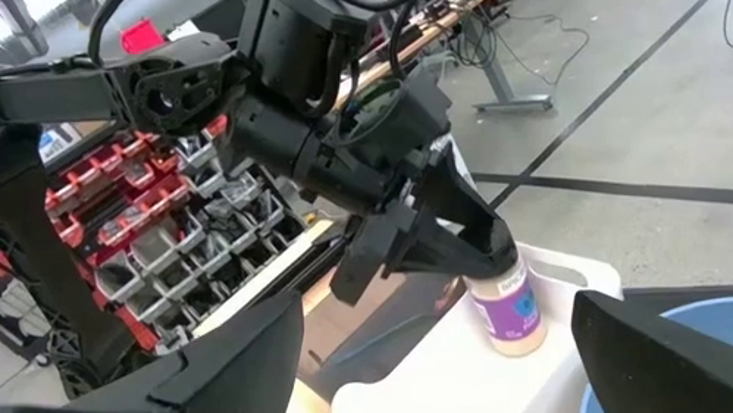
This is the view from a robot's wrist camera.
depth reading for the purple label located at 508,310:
36cm
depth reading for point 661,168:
185cm
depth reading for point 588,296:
10cm
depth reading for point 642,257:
154cm
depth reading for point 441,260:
33cm
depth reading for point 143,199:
215cm
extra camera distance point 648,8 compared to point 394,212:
295cm
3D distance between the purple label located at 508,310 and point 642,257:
144cm
